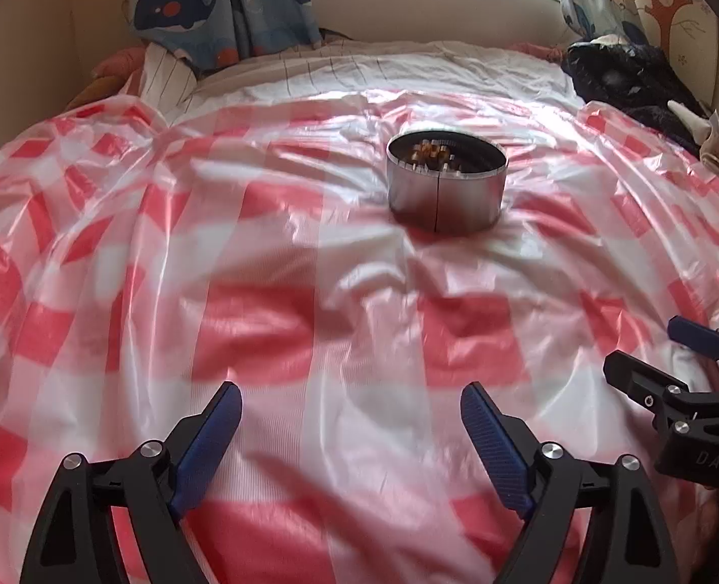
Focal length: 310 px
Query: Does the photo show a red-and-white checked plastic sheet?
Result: Yes
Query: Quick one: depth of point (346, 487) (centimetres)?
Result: Estimated at 9.6 centimeters.
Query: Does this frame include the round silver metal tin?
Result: Yes
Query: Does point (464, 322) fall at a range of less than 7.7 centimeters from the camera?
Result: No
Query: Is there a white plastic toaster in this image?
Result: No
